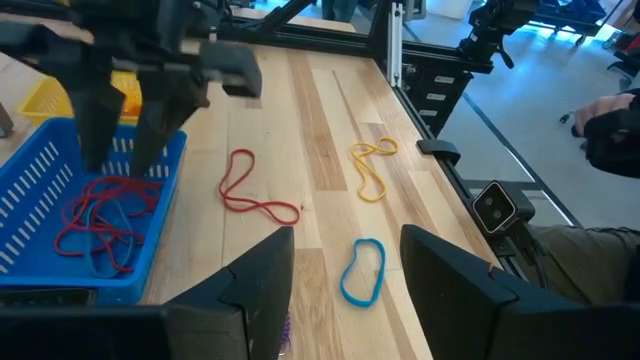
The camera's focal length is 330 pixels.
1. In the approach direction, what's the distance between the fingertips and the yellow basket at [45, 105]? Round it.
21cm
2. Compute the x-y correction (tool frame, no approach) needed to point the gripper at the yellow basket at [45, 105]. Round it.
27cm left, then 2cm up
3. How far is the blue basket at [45, 176] in front of your fingers, counting only the direction they point? Round it.
15cm
4. Lateral offset direction of the blue basket at [45, 176] relative to the TCP: left or right?
Left
